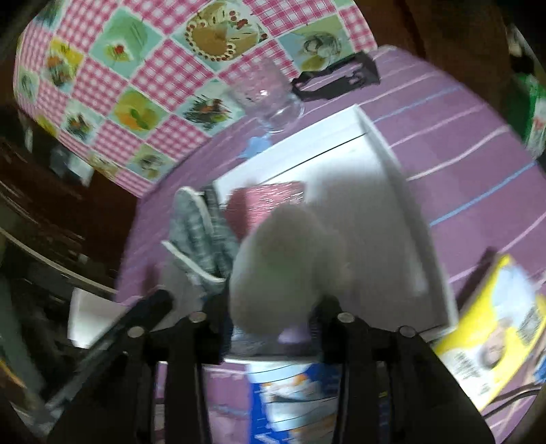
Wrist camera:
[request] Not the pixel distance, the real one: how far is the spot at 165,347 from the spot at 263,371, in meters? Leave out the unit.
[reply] 0.113
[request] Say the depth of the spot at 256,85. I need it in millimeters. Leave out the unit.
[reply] 224
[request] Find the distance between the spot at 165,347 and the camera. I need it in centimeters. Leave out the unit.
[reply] 6.3
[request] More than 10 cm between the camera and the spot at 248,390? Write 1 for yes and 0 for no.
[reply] 1
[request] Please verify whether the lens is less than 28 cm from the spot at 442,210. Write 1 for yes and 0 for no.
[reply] 1
